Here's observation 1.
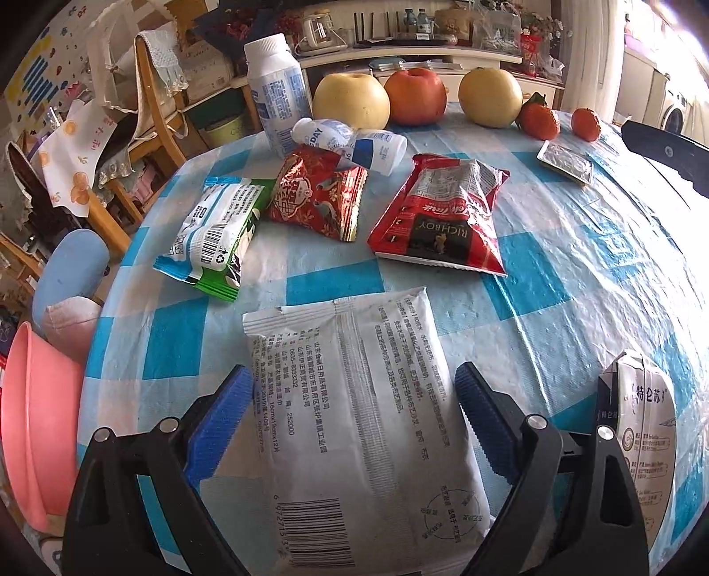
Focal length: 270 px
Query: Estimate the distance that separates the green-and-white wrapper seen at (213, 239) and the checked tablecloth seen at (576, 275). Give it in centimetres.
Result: 23.9
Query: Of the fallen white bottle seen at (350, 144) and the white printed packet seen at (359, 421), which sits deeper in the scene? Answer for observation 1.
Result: fallen white bottle
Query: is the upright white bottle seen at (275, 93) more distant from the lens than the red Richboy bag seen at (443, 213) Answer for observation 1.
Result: Yes.
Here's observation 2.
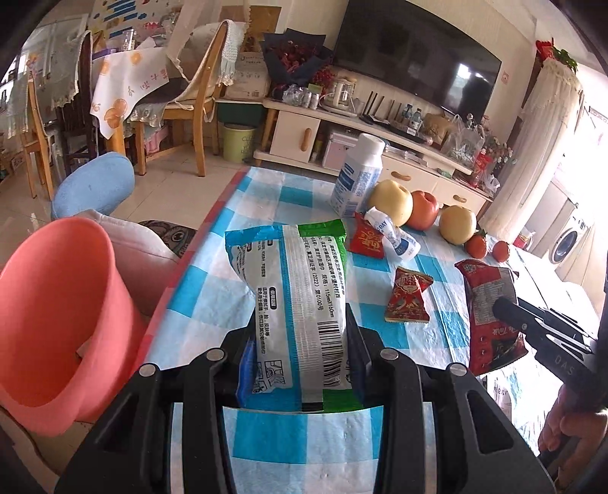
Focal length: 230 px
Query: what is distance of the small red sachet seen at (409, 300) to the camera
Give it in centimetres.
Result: 24.7
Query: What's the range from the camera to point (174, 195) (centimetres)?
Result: 106.9
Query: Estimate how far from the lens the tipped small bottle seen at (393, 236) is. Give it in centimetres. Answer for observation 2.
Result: 30.5
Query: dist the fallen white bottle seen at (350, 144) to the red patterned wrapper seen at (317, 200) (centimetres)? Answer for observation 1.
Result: 5.4
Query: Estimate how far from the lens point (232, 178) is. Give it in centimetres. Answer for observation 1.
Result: 20.8
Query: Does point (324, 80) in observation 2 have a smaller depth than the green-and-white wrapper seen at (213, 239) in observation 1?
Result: No.
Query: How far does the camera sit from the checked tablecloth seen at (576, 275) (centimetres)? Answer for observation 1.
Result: 13.6
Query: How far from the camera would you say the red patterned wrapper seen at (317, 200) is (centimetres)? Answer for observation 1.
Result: 17.1
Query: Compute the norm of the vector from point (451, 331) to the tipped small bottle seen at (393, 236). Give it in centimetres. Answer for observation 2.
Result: 15.3
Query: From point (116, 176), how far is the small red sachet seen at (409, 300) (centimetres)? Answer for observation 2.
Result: 62.2
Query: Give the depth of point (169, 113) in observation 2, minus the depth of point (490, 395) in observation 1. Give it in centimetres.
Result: 83.5
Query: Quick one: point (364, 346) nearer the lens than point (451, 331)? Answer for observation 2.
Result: Yes.
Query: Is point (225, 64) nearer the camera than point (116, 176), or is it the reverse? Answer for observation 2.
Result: point (116, 176)
